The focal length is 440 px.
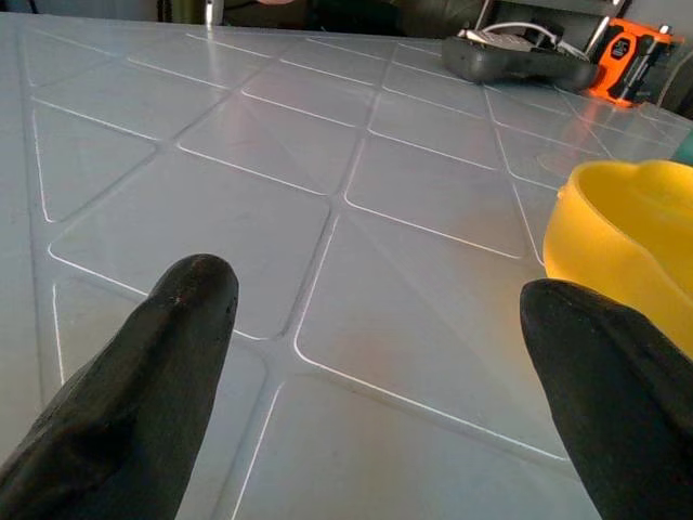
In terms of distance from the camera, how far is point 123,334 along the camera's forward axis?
67mm

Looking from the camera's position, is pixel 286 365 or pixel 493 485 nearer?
pixel 493 485

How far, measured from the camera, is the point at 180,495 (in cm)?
7.2

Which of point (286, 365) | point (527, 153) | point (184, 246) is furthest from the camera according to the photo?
point (527, 153)

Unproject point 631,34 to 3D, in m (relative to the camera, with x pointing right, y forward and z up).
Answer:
(0.345, 0.534, 0.276)

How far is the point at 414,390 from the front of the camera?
150 millimetres

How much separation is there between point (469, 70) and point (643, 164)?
12.33 inches

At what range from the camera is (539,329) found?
0.09m

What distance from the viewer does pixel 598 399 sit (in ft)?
0.24

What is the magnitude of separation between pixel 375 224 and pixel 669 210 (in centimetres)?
14.1

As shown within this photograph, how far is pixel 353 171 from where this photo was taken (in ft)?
0.89

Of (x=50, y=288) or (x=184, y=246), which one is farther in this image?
(x=184, y=246)

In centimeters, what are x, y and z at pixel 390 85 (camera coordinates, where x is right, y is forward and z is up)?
(3.9, 42.7, 17.0)

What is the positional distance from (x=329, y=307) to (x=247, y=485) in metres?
0.07

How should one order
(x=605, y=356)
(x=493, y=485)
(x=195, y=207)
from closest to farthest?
(x=605, y=356)
(x=493, y=485)
(x=195, y=207)

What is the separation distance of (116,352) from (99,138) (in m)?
0.23

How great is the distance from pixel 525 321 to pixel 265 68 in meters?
0.37

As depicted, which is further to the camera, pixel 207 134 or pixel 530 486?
pixel 207 134

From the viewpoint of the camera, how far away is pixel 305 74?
0.41m

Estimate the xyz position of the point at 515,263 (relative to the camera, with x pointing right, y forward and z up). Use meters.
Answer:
(0.084, 0.222, -0.002)

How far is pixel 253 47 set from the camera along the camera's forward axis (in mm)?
448

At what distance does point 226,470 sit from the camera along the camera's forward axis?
11.8cm

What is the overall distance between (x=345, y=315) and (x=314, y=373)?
31 mm
